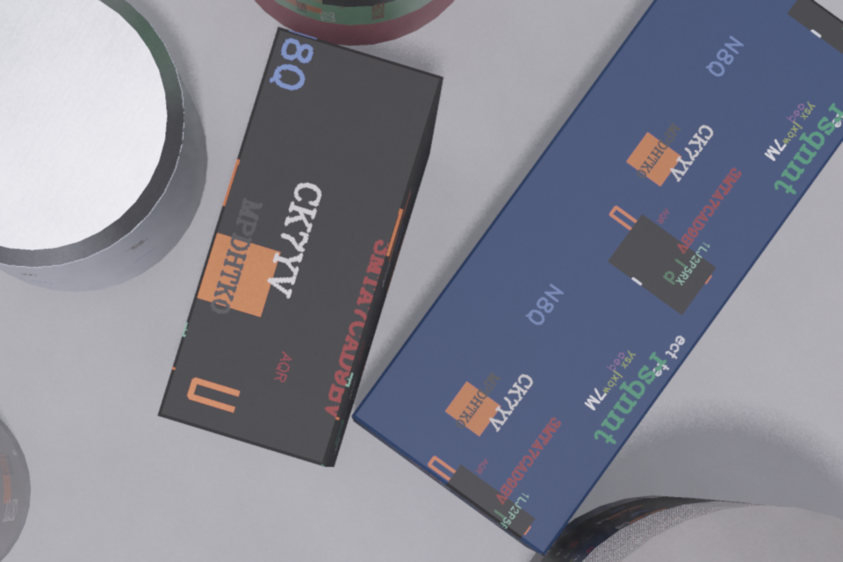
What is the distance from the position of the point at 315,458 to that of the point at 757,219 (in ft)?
0.484

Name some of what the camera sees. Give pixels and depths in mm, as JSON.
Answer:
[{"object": "box", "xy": [304, 248], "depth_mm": 665}]

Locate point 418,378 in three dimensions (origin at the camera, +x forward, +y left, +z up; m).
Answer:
(0.740, 0.001, -0.025)

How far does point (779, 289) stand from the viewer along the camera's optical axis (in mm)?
833

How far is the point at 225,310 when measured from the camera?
2.179ft

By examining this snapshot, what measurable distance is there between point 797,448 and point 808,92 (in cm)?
12.7

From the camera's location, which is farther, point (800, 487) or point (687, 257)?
point (800, 487)

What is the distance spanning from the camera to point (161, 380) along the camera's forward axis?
2.719 ft

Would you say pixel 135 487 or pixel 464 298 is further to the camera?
pixel 135 487

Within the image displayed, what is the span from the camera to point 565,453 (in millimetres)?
740

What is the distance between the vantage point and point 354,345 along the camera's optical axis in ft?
2.178

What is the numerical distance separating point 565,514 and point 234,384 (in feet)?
0.376

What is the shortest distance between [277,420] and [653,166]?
137 mm

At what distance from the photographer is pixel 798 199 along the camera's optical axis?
745 mm

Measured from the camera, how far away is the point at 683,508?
2.144 feet

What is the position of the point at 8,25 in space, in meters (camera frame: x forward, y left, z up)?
(0.724, 0.102, 0.063)

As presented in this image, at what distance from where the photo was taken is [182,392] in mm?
663
